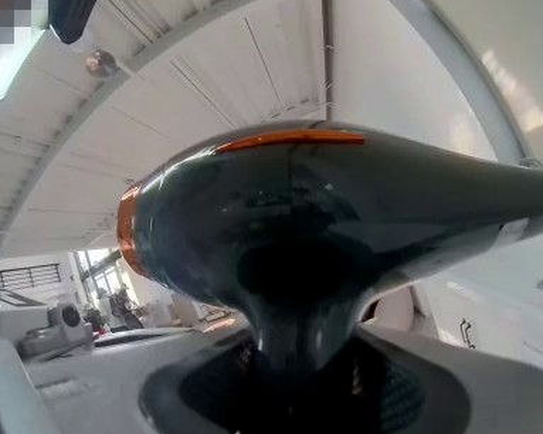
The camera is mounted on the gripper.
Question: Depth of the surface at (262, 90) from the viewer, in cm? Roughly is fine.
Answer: Roughly 251 cm from the viewpoint.

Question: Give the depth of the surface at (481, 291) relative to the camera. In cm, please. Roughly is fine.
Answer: Roughly 49 cm.

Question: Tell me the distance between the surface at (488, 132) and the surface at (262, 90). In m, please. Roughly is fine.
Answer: My estimate is 2.48 m.

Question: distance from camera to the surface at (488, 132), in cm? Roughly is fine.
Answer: Looks like 64 cm.

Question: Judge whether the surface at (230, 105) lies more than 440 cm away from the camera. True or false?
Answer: False.

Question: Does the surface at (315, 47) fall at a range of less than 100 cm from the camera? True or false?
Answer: False.

